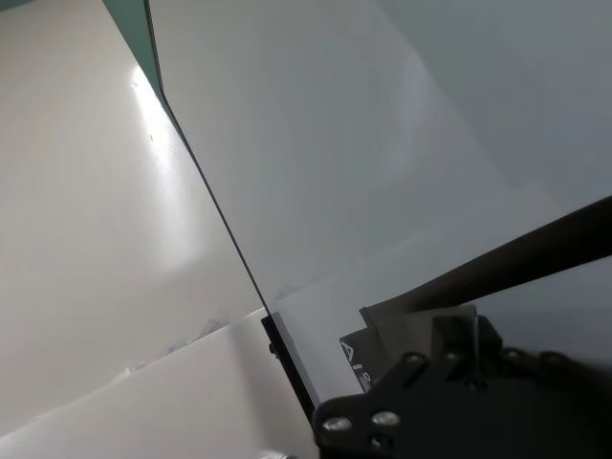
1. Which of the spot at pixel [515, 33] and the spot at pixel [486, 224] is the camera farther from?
spot at pixel [486, 224]
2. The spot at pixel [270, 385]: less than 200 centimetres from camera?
yes
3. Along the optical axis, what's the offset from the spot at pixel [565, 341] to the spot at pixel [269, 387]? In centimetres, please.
83.3
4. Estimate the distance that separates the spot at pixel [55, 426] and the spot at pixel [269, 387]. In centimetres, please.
37.9
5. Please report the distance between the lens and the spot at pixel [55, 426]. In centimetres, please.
102.8
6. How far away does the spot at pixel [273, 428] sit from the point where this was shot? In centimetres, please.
100.8
